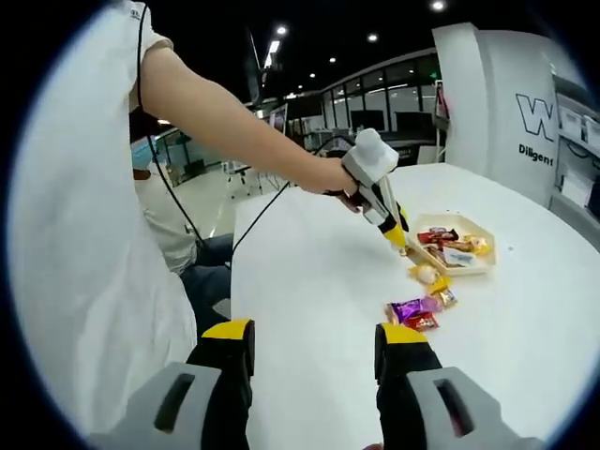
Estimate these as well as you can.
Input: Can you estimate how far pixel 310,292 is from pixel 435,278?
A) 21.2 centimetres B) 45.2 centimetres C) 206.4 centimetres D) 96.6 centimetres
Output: A
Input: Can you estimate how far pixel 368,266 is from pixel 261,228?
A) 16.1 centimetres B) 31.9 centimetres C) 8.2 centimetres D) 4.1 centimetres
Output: B
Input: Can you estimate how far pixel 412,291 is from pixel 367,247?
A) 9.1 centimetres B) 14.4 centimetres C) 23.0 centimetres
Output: B
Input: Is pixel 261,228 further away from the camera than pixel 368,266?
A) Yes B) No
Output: A
